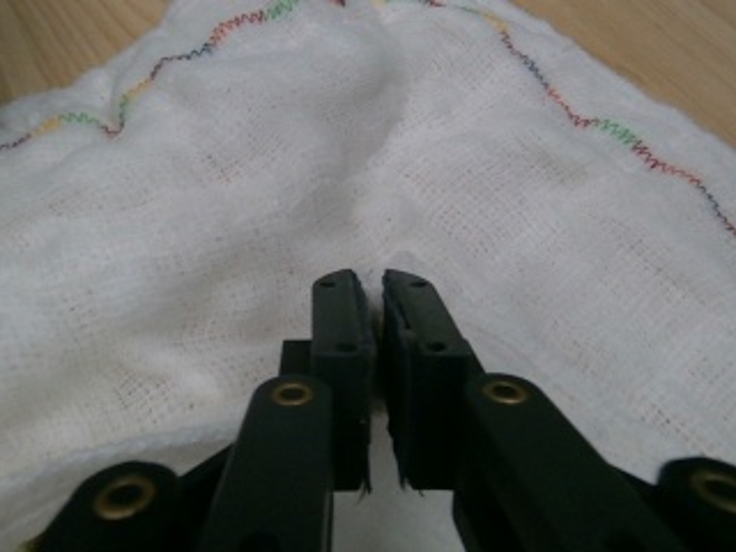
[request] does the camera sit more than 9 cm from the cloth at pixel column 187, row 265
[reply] yes
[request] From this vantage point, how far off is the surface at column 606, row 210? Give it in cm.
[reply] 15.7 cm
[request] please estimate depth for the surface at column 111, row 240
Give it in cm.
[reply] 11.0 cm
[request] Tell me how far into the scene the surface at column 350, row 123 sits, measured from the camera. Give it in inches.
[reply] 5.8 in
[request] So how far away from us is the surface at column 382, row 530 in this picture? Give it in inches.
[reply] 3.4 in
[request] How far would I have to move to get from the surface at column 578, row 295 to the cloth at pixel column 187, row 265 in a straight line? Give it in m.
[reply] 0.103 m
